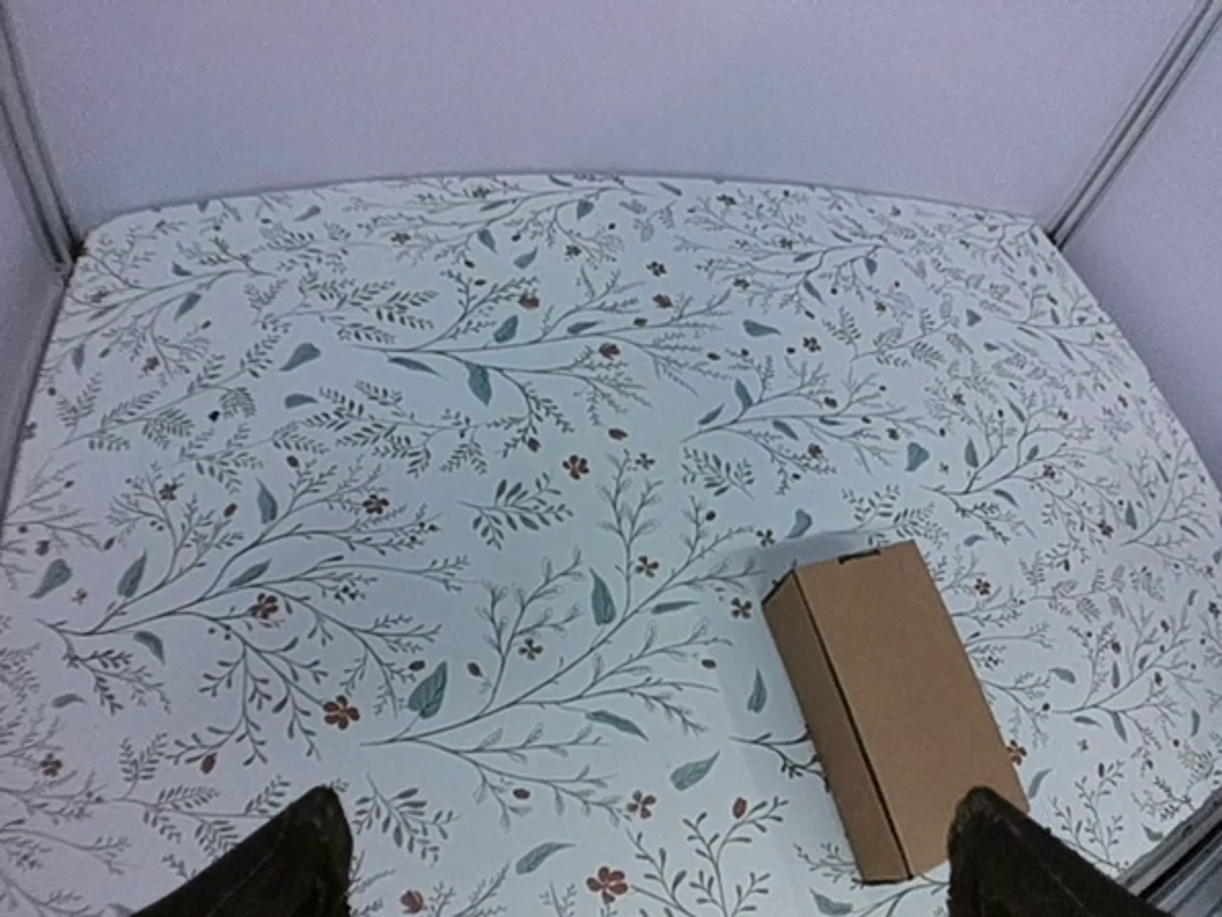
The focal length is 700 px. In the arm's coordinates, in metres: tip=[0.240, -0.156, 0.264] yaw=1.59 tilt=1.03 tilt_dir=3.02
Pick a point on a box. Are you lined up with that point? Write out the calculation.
Box: pixel (903, 727)
Going straight down, the gripper lands at: (527, 868)
Offset right in the picture ≈ 0.189 m
Offset up in the picture ≈ 0.068 m
Picture right, in the arm's axes = (cos(yaw), sin(yaw)) = (cos(1.59), sin(1.59)) = (-0.019, 1.000)
Picture up, in the arm's axes = (-sin(yaw), cos(yaw)) = (-1.000, -0.019)
Move = offset right * picture right + offset up * picture up = 0.189 * (-0.019, 1.000) + 0.068 * (-1.000, -0.019) = (-0.072, 0.188) m
Target = tip + move = (0.240, -0.156) + (-0.072, 0.188) = (0.168, 0.032) m
Length of the move = sqrt((-0.072)^2 + 0.188^2) = 0.201 m
Lined up (within 0.02 m)? 0.201 >= 0.02, so no
